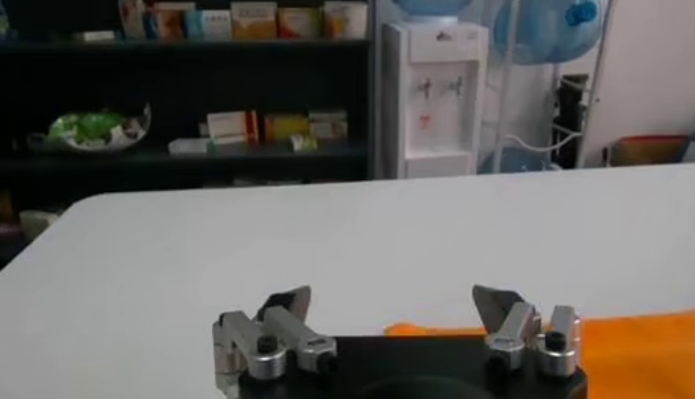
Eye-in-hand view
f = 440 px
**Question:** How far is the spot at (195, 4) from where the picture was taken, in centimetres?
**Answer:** 156.6 cm.

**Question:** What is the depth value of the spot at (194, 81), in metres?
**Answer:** 1.667 m.

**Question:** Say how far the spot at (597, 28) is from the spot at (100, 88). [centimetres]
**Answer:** 174.4 cm.

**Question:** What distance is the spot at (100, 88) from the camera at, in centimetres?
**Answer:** 166.1 cm.

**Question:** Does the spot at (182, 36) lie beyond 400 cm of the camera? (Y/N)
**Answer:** N.

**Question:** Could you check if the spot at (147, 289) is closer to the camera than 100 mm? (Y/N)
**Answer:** N.

